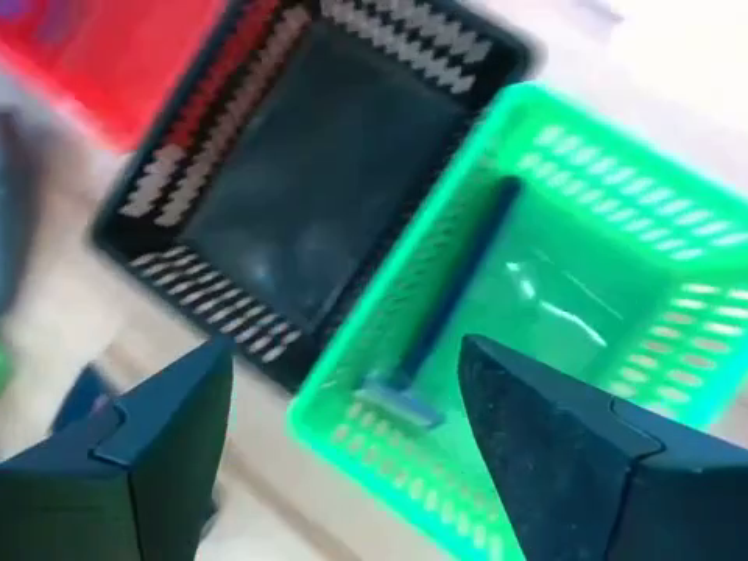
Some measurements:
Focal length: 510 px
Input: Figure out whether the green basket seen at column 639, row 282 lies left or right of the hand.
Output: Right
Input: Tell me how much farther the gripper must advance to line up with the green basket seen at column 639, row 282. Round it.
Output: 11 centimeters
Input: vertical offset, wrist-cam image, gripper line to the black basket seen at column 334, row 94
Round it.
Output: 5 centimeters up
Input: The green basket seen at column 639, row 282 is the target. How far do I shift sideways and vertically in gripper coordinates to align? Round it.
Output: 13 centimeters right and 2 centimeters down
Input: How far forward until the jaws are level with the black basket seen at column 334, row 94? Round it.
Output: 17 centimeters
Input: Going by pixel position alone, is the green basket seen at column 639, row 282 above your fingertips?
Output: Yes
